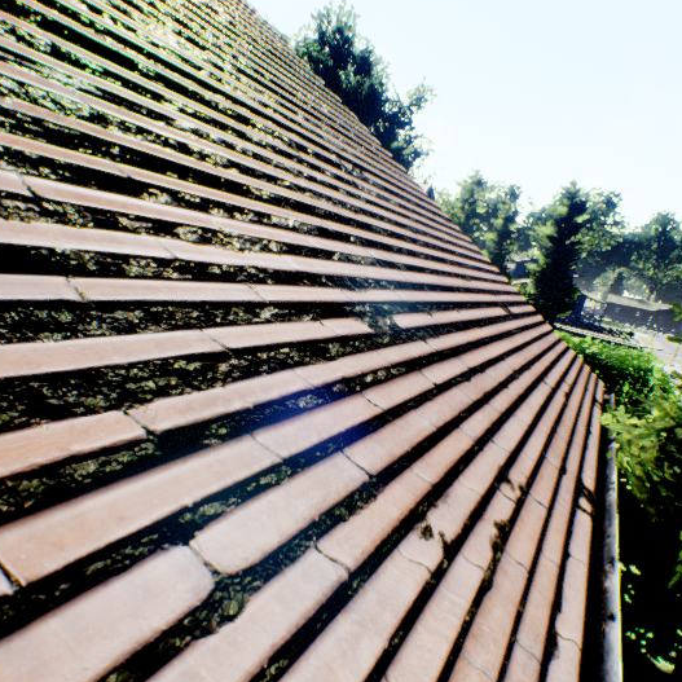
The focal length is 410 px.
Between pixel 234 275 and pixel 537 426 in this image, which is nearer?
pixel 234 275

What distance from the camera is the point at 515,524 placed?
82.1 inches

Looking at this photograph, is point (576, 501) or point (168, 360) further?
point (576, 501)

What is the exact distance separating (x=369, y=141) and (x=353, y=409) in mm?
4629

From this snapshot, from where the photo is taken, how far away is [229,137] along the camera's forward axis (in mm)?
2451

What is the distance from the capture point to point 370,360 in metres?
2.05

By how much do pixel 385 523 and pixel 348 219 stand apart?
224cm

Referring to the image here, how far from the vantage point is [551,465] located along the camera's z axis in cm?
300

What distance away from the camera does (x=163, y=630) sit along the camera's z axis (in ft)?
2.71

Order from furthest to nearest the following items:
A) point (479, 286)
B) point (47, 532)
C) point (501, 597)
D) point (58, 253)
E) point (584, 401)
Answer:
point (584, 401)
point (479, 286)
point (501, 597)
point (58, 253)
point (47, 532)

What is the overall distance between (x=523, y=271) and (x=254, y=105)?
80278 mm

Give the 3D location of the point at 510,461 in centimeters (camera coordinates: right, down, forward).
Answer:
(106, 75, 252)

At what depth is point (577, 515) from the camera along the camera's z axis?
109 inches

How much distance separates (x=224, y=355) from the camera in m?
1.39

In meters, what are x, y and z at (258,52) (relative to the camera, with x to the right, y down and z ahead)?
(-0.78, -2.74, 4.06)

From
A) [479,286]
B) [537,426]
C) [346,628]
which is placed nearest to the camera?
[346,628]

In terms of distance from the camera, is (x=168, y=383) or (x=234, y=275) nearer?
(x=168, y=383)

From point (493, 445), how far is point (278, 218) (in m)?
1.83

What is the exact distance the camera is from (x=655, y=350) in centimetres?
5208

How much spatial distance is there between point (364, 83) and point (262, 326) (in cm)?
5793

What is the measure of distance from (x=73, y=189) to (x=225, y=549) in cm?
121

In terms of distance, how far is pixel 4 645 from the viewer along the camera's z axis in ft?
2.22

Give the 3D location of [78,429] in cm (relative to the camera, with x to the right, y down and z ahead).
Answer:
(-59, 20, 95)
